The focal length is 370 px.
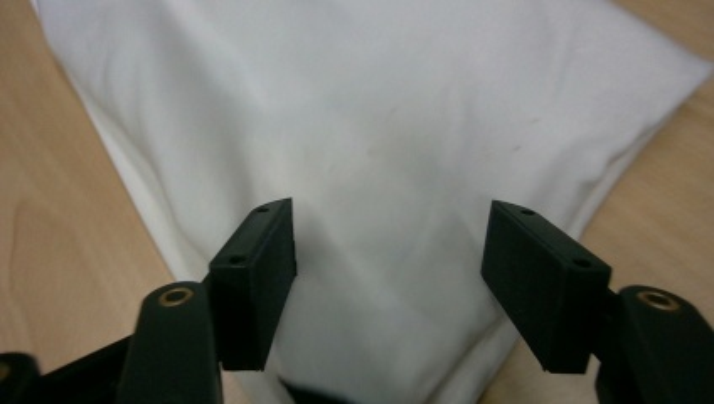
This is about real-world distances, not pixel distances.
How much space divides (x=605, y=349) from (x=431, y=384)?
4.8 centimetres

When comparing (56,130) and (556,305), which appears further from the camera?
(56,130)

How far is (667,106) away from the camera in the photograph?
5.27 inches

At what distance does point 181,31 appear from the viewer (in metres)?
0.158

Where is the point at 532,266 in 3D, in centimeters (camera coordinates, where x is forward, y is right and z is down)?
(7.4, 3.6, 1.3)

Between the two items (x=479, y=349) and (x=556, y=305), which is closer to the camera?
(x=556, y=305)

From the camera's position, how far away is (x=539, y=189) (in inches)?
4.70

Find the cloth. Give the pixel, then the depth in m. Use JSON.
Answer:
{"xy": [379, 108], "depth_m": 0.138}

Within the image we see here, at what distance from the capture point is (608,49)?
5.69 inches

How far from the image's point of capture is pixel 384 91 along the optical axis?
0.142 m

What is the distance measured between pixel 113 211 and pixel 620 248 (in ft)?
0.550

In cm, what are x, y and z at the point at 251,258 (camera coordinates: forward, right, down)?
(6.8, -2.0, 1.1)

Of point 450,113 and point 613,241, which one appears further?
point 450,113

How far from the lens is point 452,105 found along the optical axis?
0.450 ft

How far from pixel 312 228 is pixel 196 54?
0.095m

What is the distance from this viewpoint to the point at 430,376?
0.325ft

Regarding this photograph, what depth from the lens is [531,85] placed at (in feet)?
0.456
